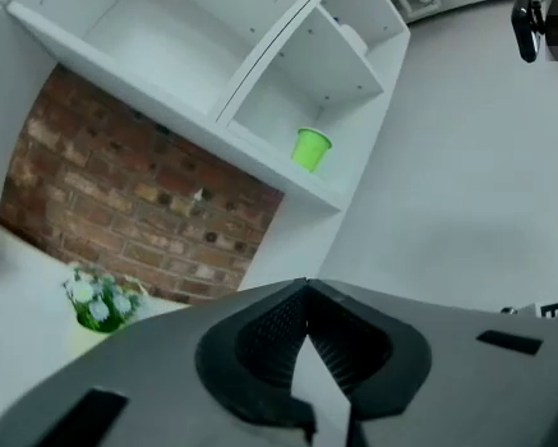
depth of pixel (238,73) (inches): 9
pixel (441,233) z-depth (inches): 18
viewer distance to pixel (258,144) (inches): 11
